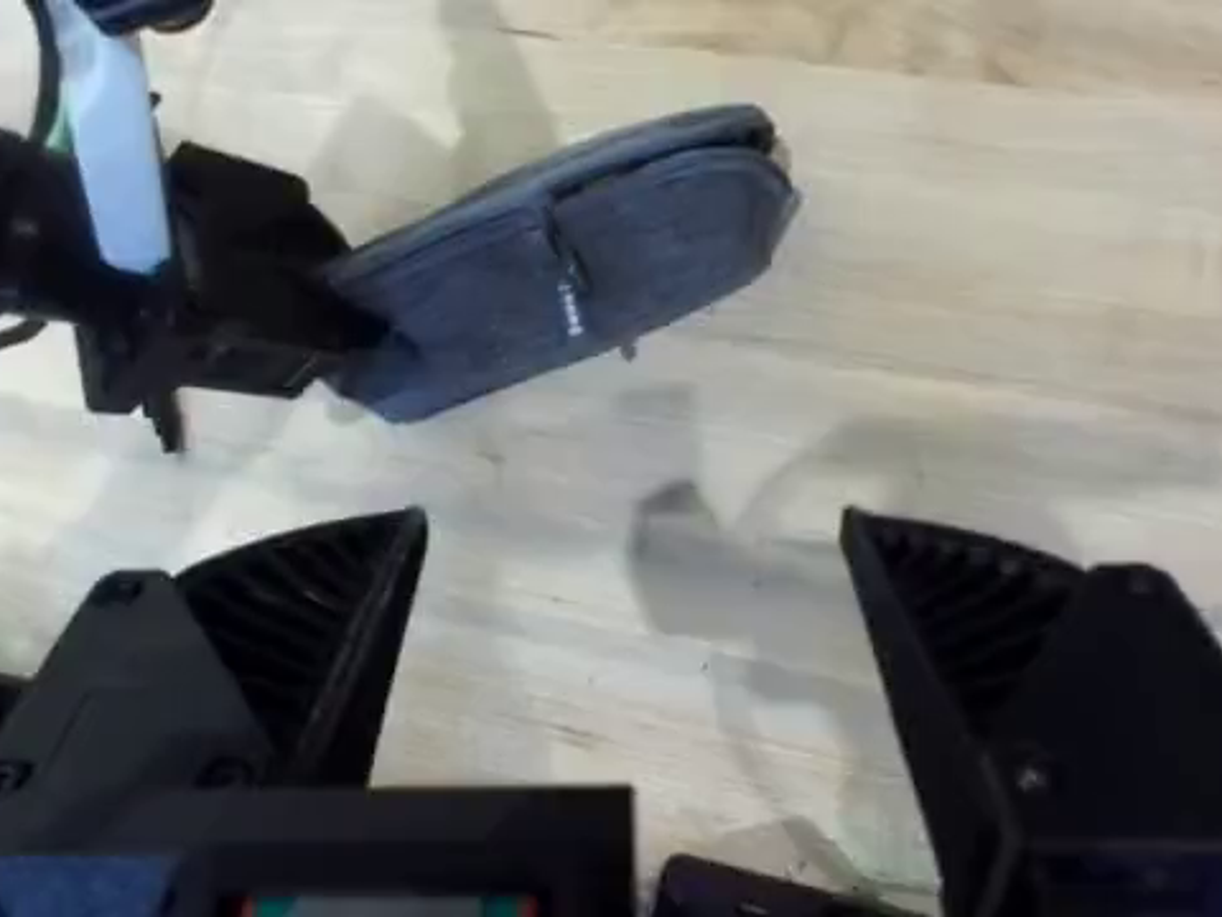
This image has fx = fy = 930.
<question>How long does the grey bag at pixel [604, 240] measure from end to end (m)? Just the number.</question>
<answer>0.18</answer>
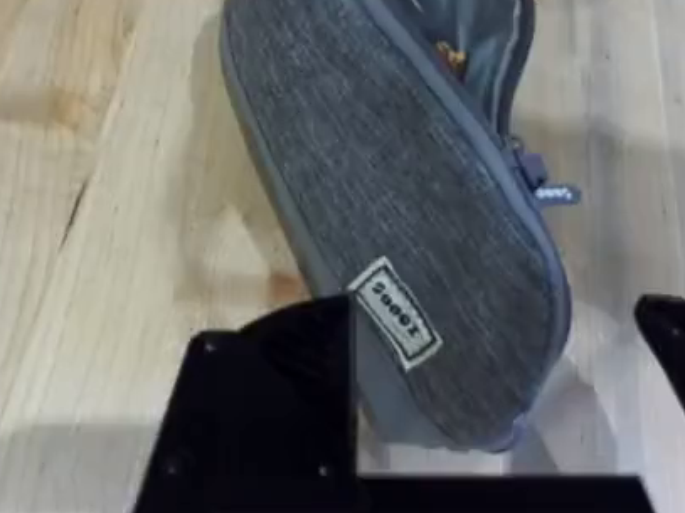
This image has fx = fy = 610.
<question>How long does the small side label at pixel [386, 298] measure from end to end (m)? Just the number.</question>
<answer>0.04</answer>
